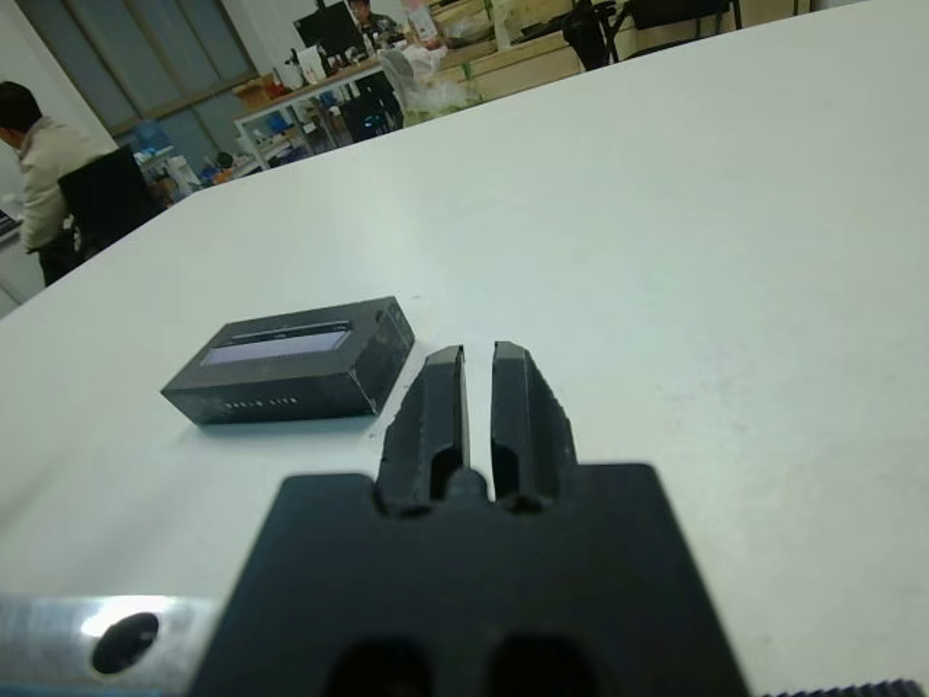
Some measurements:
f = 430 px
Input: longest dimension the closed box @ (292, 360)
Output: 12.2 centimetres
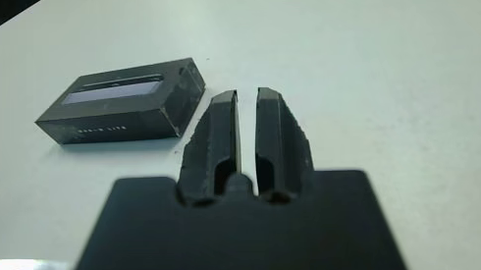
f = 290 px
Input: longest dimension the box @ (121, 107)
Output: 12.3 centimetres
